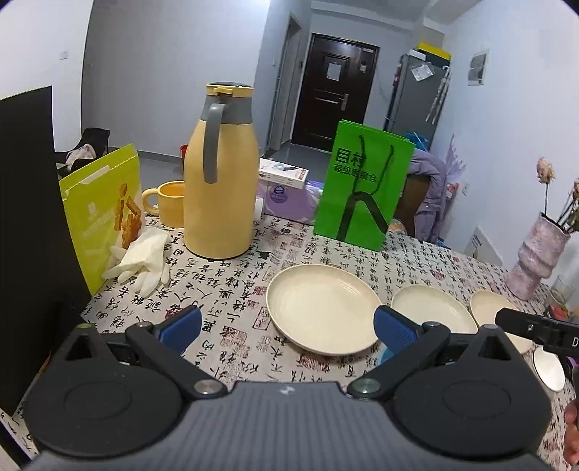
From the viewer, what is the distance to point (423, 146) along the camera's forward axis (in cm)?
222.0

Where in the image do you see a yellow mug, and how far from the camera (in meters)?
[168,202], 0.546 meters

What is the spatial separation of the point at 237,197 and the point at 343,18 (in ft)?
16.093

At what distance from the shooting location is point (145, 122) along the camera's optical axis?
2808 millimetres

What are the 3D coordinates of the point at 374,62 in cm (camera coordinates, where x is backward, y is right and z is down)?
(-377.2, 150.3, -308.5)

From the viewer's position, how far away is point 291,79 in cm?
377.3

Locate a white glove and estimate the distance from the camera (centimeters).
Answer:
[143, 258], 42.1 centimeters

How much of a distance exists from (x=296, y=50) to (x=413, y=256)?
4108 millimetres

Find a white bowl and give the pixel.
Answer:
(548, 368)

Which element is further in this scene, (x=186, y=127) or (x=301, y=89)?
(x=301, y=89)

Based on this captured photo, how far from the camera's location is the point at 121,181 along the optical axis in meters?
0.408

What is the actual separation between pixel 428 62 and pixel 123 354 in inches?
133.09

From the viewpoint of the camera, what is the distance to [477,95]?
5.265 feet

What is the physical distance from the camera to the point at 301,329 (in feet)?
1.323

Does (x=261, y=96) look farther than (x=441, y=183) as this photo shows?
Yes

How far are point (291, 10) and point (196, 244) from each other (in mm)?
3639

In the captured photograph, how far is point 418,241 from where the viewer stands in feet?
2.416

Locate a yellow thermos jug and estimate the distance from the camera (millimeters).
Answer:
[219,173], 420 millimeters

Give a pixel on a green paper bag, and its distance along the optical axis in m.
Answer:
(364,186), 0.581 m

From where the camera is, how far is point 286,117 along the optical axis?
4.196 metres

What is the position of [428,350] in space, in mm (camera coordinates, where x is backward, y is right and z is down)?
(-74, 46, 36)

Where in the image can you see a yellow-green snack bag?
[101,213]

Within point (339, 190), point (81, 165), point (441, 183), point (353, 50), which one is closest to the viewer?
point (339, 190)
